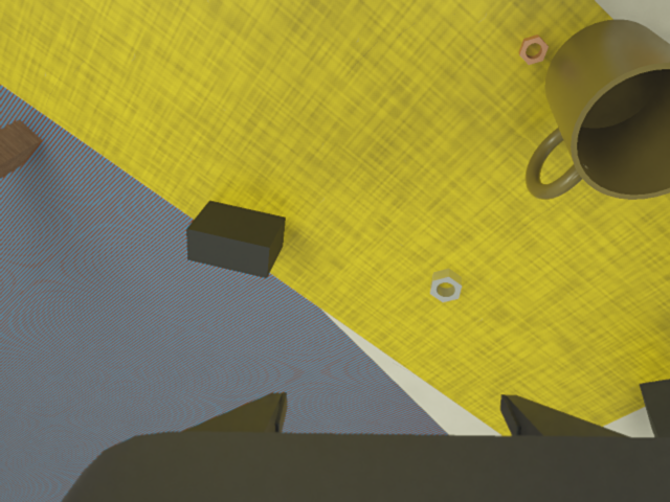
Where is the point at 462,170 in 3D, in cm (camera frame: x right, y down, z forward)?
(10.2, -6.4, 42.0)

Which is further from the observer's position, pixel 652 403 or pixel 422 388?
pixel 422 388

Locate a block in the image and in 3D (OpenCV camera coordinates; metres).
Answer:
(236, 238), at (-0.083, -0.010, 0.440)

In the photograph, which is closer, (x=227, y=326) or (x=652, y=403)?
(x=652, y=403)

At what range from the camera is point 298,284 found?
0.520 m

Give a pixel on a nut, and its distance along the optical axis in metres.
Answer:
(539, 54), 0.355 metres

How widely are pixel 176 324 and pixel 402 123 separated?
160.1 cm

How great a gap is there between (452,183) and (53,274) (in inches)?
69.50

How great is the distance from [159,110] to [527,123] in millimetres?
297

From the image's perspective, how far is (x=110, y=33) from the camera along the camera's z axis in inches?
16.24

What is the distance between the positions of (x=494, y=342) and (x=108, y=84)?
422 mm

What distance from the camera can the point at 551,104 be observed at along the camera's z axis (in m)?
0.349

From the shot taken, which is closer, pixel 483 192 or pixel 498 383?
pixel 483 192

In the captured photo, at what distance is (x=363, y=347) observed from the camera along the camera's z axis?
1.816ft

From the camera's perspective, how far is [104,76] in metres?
0.434

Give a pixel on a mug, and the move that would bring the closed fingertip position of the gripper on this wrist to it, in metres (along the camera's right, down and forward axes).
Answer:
(617,120), offset (0.184, -0.135, 0.225)

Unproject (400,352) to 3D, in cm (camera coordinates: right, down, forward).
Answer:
(6.8, 10.6, 54.5)

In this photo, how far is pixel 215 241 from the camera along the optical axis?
443 millimetres

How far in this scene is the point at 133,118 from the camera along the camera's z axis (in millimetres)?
451

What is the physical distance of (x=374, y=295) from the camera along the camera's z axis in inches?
20.03
